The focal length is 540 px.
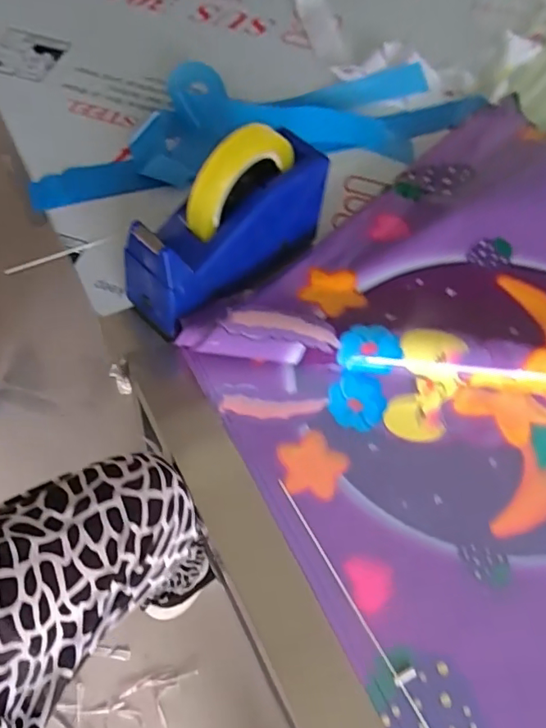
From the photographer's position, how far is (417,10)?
97.4cm

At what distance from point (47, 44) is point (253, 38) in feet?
0.931

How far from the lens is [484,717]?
36.9cm

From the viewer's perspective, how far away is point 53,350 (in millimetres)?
999

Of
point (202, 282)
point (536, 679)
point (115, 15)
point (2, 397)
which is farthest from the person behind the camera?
point (2, 397)

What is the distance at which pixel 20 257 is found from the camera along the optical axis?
3.573ft

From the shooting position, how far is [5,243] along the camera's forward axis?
1072 mm

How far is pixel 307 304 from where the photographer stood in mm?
505

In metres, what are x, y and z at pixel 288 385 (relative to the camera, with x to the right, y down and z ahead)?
(0.011, 0.026, 0.499)

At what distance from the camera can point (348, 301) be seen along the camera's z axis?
517 mm

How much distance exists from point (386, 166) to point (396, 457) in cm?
36.7

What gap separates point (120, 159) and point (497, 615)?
1.992ft

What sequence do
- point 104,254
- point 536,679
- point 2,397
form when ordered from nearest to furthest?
point 536,679, point 104,254, point 2,397

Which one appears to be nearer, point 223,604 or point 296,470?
point 296,470

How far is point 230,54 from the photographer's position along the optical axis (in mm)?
871

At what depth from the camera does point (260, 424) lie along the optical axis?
0.477 m

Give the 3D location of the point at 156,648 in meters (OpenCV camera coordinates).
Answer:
(-0.180, 0.440, 0.748)

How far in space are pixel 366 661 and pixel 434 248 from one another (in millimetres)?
377

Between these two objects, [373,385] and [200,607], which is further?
[200,607]

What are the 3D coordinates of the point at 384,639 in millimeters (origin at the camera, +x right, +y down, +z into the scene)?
(82, 210, 386)

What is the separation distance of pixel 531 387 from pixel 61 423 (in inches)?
30.58

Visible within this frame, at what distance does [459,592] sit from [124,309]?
39.5 cm

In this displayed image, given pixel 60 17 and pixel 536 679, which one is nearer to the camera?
pixel 536 679
